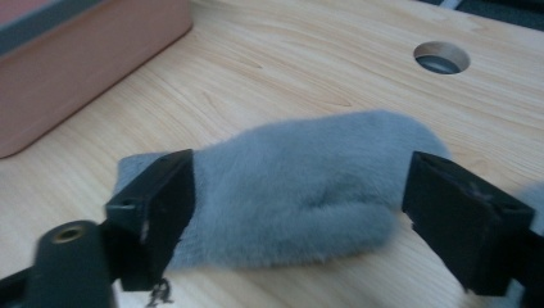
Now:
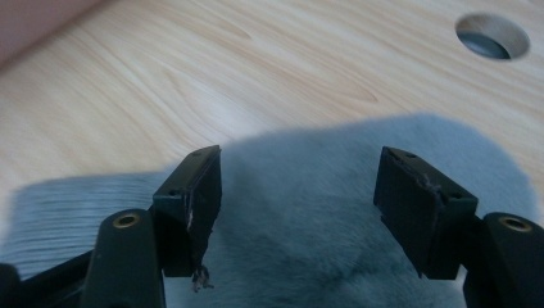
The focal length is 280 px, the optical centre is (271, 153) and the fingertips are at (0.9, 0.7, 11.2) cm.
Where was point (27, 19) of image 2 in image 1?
[116, 64]
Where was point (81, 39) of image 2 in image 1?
[146, 75]
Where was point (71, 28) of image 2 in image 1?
[140, 69]
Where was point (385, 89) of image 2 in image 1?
[357, 97]
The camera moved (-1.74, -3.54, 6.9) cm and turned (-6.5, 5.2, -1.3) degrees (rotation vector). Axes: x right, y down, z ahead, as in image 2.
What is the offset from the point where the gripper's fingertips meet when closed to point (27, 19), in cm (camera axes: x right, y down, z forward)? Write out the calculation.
In image 1: (116, 64)
Lens distortion: small
Corrected for the turn = (116, 64) rotated by (6.5, -5.2, 1.3) degrees = (75, 17)
Parallax in x = 75 - 27 = 48 px
Pixels from centre = 75 - 271 = -196 px
Depth = (focal length * move right - pixels from centre * move ahead) / parallax = (280 * (-1.74) - (-196) * 6.9) / 48 = (-487.2 - (-1352.4)) / 48 = 865.2 / 48 = 18.0 cm
Right of the camera = (x - centre x) * depth / focal length = (27 - 271) * 18.0 / 280 = -15.7 cm
Down from the camera = (y - centre y) * depth / focal length = (19 - 153) * 18.0 / 280 = -8.6 cm
From the fingertips = (right, down, depth) - fingertips = (-15.7, -8.6, 18.0) - (0.9, 0.7, 11.2) = (-16.6, -9.3, 6.8) cm
If I closed now, would that point be between the fingertips? no
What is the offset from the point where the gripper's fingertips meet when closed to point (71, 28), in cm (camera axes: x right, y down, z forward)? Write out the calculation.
In image 1: (140, 69)
Lens distortion: small
Corrected for the turn = (140, 69) rotated by (6.5, -5.2, 1.3) degrees = (103, 24)
Parallax in x = 103 - 71 = 32 px
Pixels from centre = 103 - 271 = -168 px
Depth = (focal length * move right - pixels from centre * move ahead) / parallax = (280 * (-1.74) - (-168) * 6.9) / 32 = (-487.2 - (-1159.2)) / 32 = 672 / 32 = 21.0 cm
Right of the camera ≈ -15.2 cm
Down from the camera ≈ -9.5 cm
From the fingertips = (right, down, depth) - fingertips = (-15.2, -9.5, 21.0) - (0.9, 0.7, 11.2) = (-16.1, -10.2, 9.8) cm
If I closed now, would that point be between the fingertips? no
